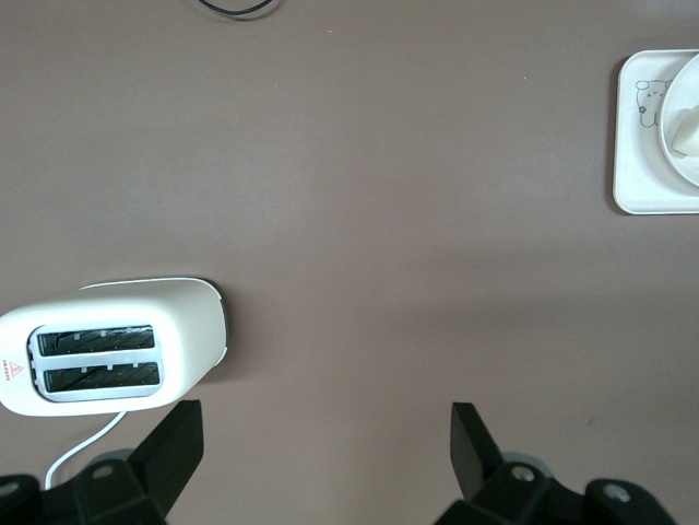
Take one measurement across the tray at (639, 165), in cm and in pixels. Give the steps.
True size ≈ 22.2 cm
Edges: (656, 50), (656, 213)
Size in pixels = 213 − 50 = 163 px
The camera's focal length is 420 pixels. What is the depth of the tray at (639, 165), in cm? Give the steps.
Depth = focal length × true size / size in pixels = 420 × 22.2 / 163 = 57.2 cm
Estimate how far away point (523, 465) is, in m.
0.11
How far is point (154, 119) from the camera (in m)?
0.59
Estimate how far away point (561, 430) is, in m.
0.63
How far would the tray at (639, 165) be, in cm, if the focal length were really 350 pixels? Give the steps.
Depth = focal length × true size / size in pixels = 350 × 22.2 / 163 = 47.7 cm
